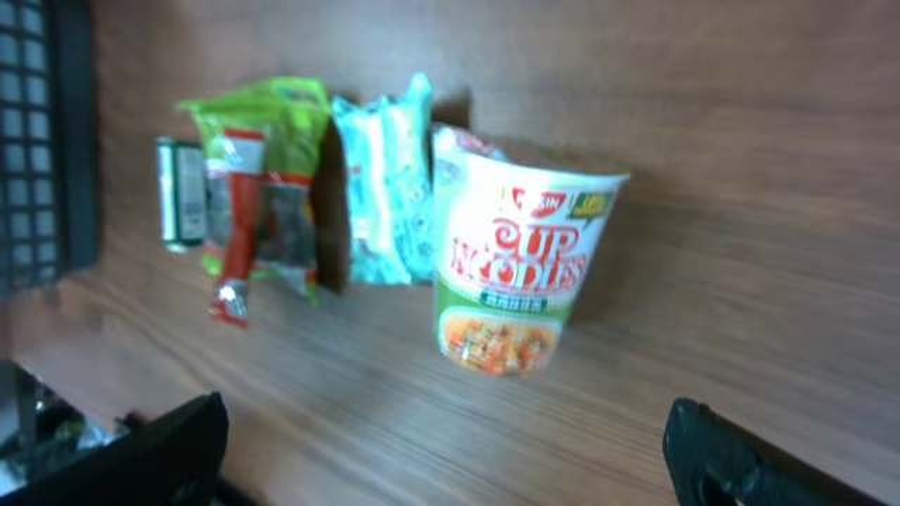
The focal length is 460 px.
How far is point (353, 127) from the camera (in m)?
0.298
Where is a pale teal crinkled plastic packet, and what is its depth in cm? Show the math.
Position in the image: (383, 127)
Edges: (381, 98), (384, 283)
Size in pixels = √((384 − 381)² + (283 − 98)²) = 185 px
Physical size ≈ 12.5 cm
Distance from the camera = focal length × physical size ÷ size in pixels = 460 × 12.5 ÷ 185 = 31.1 cm
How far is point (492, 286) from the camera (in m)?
0.209
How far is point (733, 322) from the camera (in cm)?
23.1
